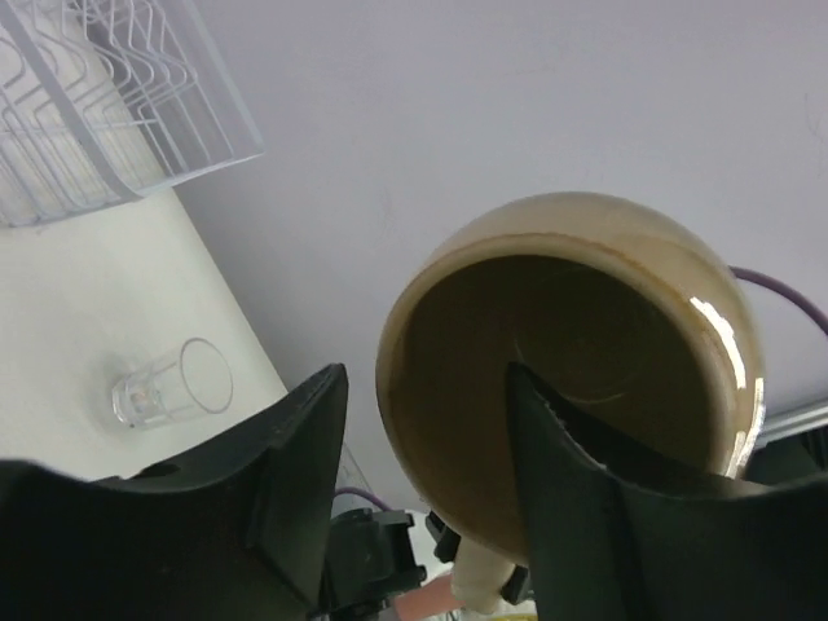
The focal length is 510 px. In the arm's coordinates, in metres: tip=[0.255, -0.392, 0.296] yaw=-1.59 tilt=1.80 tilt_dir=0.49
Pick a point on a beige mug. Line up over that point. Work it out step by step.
Beige mug: at (588, 287)
Spot straight below the gripper: (423, 376)
Error right in the picture ≈ 0.004 m
Error up in the picture ≈ 0.022 m
Picture right, in the arm's axes = (cos(yaw), sin(yaw)) = (cos(-1.59), sin(-1.59)) = (-0.019, -1.000)
Picture up, in the arm's axes = (-sin(yaw), cos(yaw)) = (1.000, -0.019)
Move = error right × picture right + error up × picture up = 0.004 × (-0.019, -1.000) + 0.022 × (1.000, -0.019) = (0.022, -0.004) m
New position = tip + move = (0.255, -0.392) + (0.022, -0.004) = (0.277, -0.396) m
Distance to move = √(0.022² + (-0.004)²) = 0.022 m
Already lined up (within 0.02 m)? 0.022 ≥ 0.02, so no
